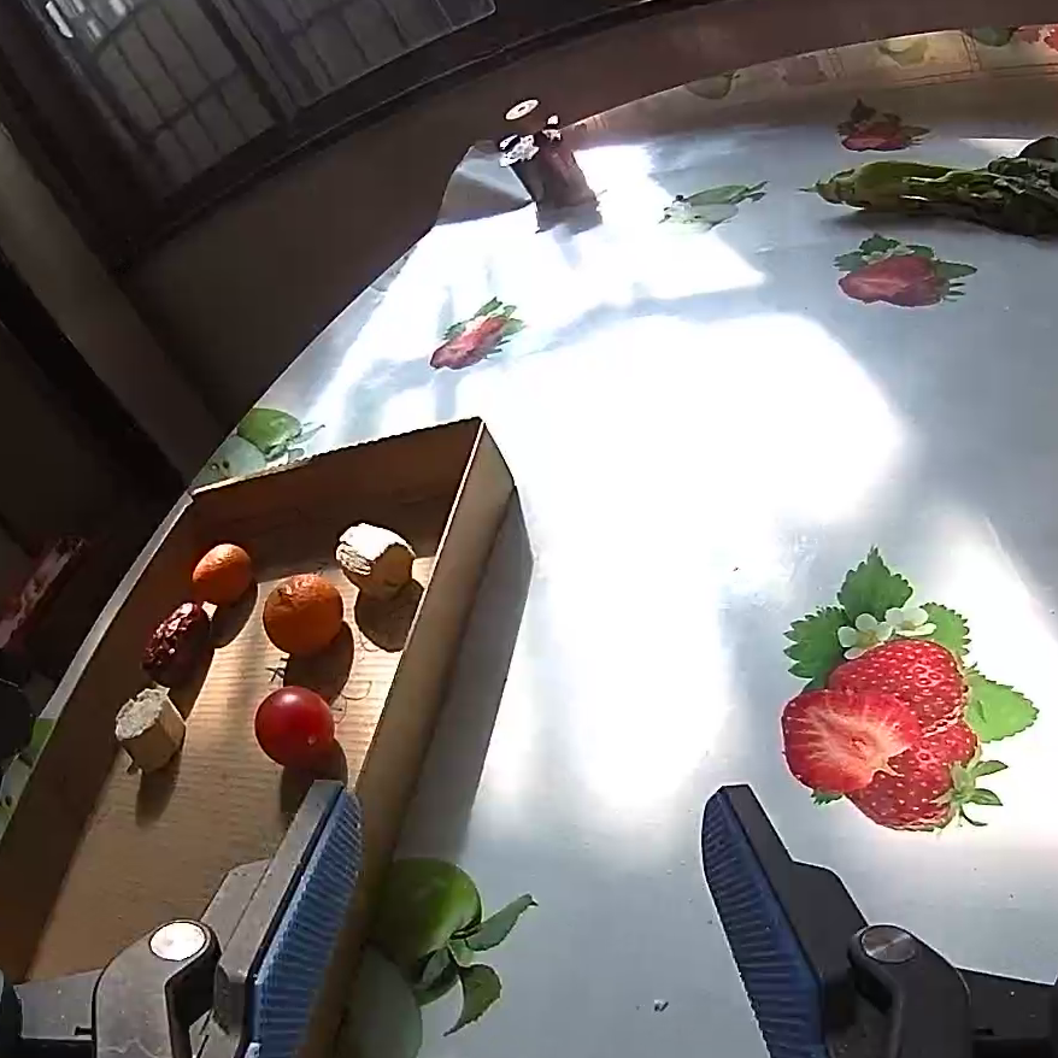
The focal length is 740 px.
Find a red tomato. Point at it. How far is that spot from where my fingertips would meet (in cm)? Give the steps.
Where the fingertips would meet: pixel (533, 808), depth: about 12.9 cm
Red tomato: pixel (295, 726), depth: about 25.3 cm
Forward = object depth - fingertip depth = 25.3 - 12.9 = 12.4 cm
Right of the fingertips: about -8.4 cm
Down from the fingertips: about 0.7 cm
Straight-line distance = sqrt(forward^2 + right^2 + down^2) = sqrt(12.4^2 + (-8.4)^2 + 0.7^2) = 15.0 cm
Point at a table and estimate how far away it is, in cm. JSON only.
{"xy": [660, 448], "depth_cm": 30.5}
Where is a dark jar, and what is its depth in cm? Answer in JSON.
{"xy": [546, 159], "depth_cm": 57.1}
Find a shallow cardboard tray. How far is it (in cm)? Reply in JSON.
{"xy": [419, 689], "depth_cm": 24.6}
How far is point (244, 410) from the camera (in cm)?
206.6
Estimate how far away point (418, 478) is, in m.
0.337
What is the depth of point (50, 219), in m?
1.424
